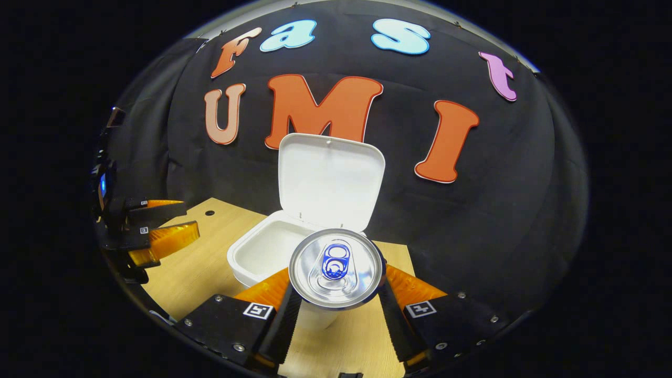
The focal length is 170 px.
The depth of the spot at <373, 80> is 0.343 m.
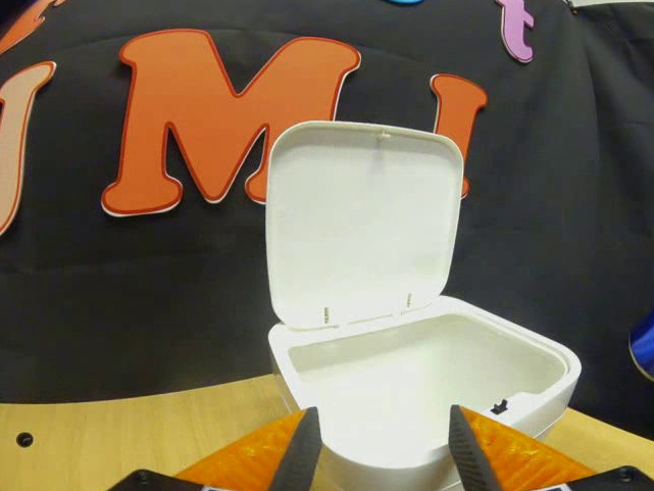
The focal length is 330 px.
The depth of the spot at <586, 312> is 0.691 m.
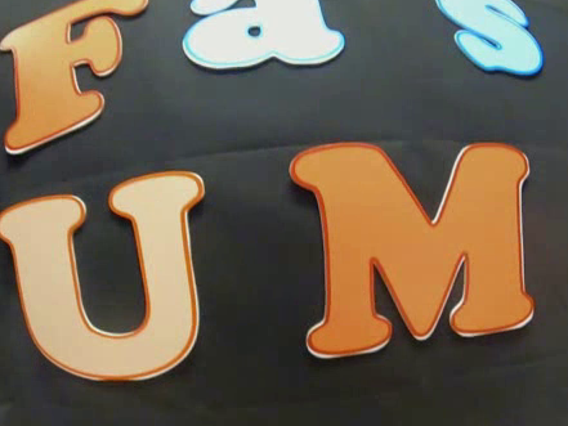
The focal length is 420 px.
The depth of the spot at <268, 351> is 0.511 m.
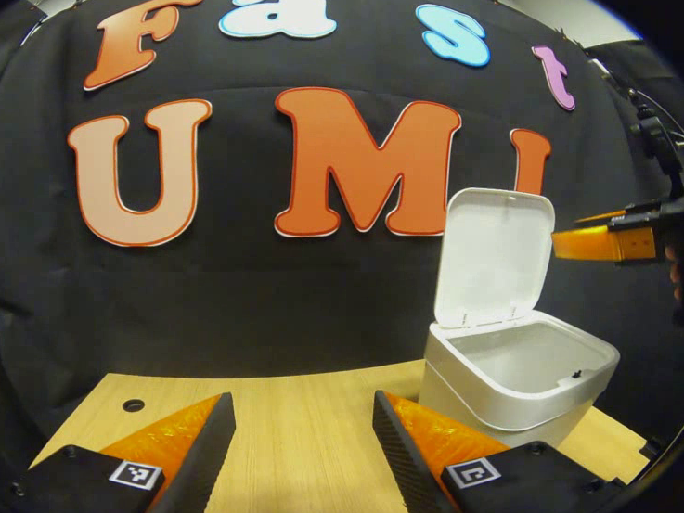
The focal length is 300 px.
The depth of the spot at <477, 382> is 0.237 m.
